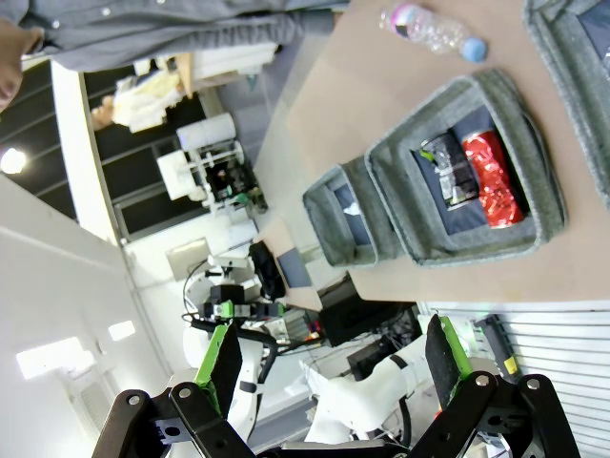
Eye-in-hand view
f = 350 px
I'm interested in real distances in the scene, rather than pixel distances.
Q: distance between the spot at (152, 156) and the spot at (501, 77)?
Around 7436 millimeters
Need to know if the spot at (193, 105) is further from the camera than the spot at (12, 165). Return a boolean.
True
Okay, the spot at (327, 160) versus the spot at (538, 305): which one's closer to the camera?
The spot at (538, 305)
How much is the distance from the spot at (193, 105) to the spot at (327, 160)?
Around 6600 millimeters
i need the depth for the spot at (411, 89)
Around 521 millimeters
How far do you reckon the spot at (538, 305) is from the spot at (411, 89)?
Around 489 millimeters
